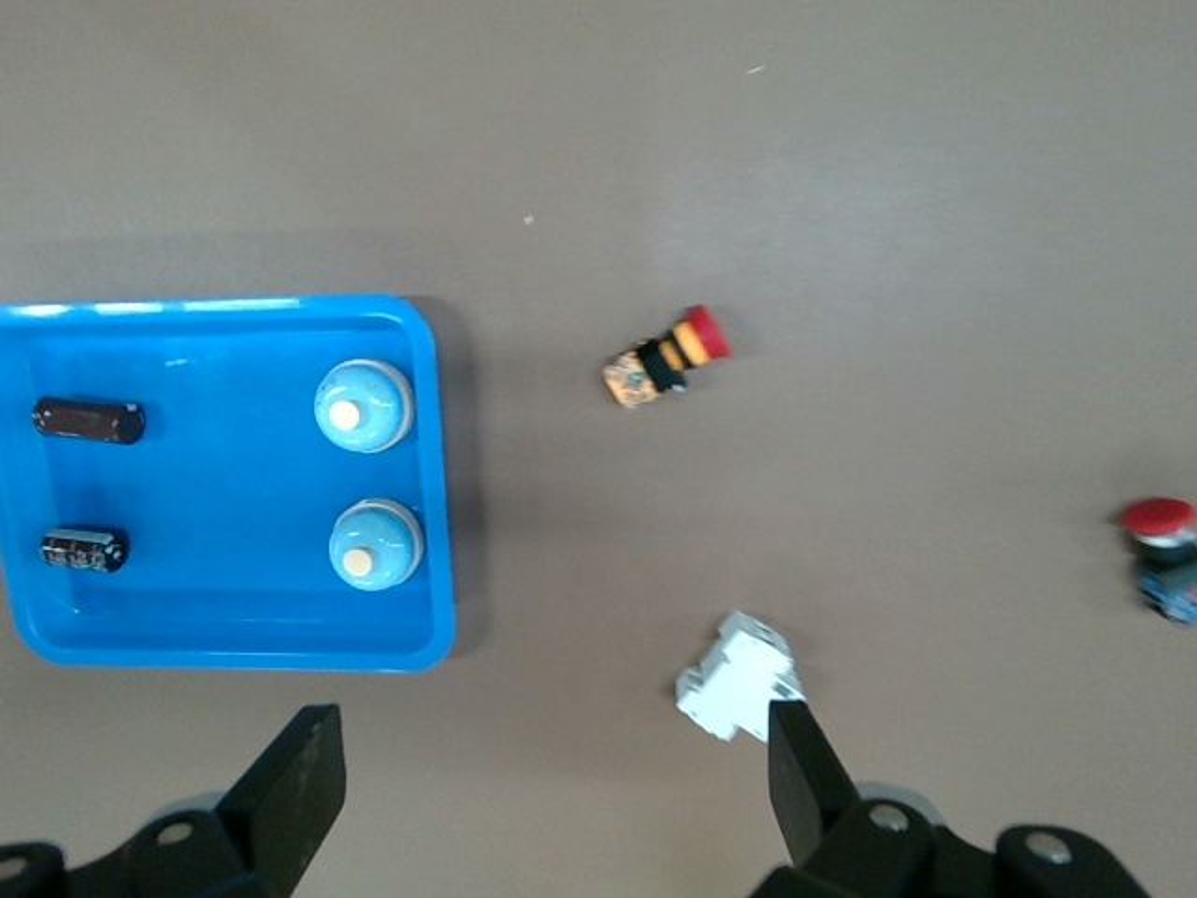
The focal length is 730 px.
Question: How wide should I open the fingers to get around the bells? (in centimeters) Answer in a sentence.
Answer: I'd say 6.1 centimetres.

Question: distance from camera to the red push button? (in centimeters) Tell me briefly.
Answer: Maybe 45.6 centimetres.

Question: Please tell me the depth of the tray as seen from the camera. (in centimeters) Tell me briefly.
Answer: Around 52.7 centimetres.

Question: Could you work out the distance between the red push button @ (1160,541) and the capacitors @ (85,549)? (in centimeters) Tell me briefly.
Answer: approx 72.5 centimetres

